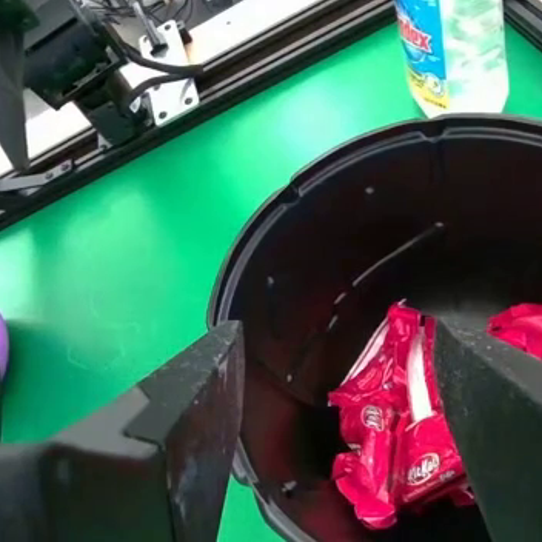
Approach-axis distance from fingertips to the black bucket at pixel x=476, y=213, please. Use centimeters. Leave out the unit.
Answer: 14.5
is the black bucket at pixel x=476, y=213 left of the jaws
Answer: No
